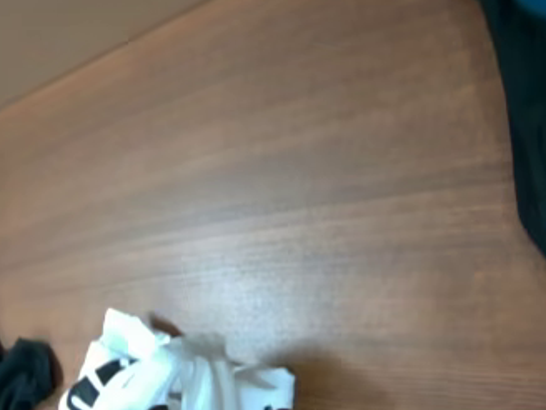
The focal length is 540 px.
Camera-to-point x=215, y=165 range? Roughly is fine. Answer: approx. 0.48 m
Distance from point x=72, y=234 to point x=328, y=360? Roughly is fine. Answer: approx. 0.34 m
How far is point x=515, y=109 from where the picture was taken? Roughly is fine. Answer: approx. 0.31 m
